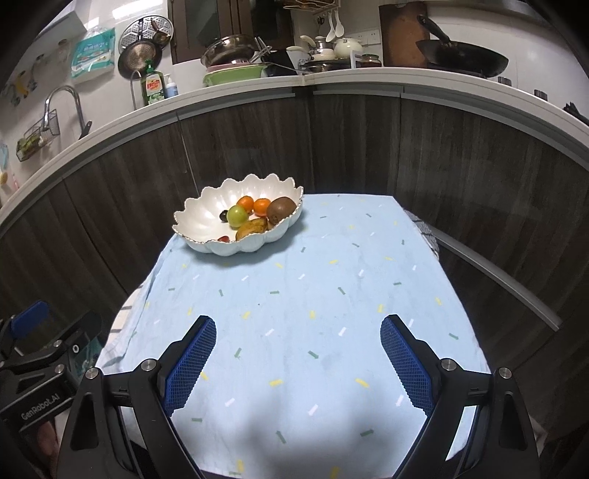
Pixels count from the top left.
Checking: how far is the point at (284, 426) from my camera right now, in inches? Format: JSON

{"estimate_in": 7.5}

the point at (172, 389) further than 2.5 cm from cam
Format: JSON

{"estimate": true}

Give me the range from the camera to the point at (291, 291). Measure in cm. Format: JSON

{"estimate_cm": 34.4}

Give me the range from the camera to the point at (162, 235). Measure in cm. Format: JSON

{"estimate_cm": 64.1}

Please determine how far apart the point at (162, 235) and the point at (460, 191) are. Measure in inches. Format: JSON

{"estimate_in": 33.0}

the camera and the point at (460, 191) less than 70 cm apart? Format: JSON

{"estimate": true}

